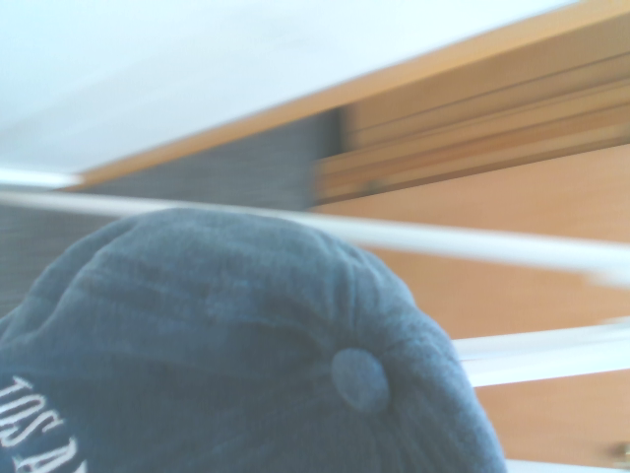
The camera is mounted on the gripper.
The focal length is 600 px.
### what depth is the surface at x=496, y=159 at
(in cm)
154.0 centimeters, roughly.

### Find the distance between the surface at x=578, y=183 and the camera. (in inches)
Its depth is about 54.1 inches.

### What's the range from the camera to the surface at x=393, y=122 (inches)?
Somewhere near 68.1 inches.

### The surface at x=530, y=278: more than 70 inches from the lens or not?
Nope

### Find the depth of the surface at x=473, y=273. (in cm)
The surface at x=473, y=273 sits about 144.8 centimeters away.

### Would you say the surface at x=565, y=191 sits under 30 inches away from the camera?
Nope

